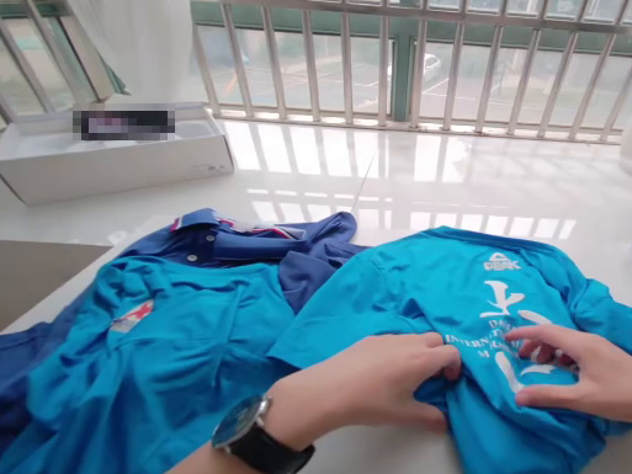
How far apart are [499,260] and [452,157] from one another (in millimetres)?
777

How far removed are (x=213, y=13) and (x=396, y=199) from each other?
926 millimetres

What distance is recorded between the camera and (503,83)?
896 mm

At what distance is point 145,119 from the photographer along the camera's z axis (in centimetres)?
107.7

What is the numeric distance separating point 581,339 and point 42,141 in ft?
3.50

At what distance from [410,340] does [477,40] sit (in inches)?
37.90

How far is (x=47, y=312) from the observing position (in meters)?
0.55

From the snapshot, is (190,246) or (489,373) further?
(190,246)

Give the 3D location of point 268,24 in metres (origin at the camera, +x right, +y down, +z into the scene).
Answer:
(-0.131, -0.719, 0.967)

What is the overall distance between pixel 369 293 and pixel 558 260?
0.832 ft

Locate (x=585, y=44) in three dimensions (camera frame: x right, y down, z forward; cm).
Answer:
(67.1, -64.7, 74.2)

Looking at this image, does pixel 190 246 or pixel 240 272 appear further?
pixel 190 246

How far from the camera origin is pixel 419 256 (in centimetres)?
52.8

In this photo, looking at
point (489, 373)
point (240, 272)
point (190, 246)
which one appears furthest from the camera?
point (190, 246)

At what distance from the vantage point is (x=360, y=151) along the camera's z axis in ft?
4.03

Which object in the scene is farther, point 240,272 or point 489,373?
point 240,272

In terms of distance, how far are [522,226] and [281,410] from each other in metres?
1.32

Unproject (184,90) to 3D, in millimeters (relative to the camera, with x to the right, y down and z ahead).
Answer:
(-352, -536, 1139)

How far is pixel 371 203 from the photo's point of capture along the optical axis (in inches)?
58.32

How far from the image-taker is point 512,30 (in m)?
0.77

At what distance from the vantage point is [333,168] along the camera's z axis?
53.29 inches

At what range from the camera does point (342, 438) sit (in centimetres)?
37.2

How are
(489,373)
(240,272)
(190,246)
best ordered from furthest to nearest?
(190,246) > (240,272) > (489,373)
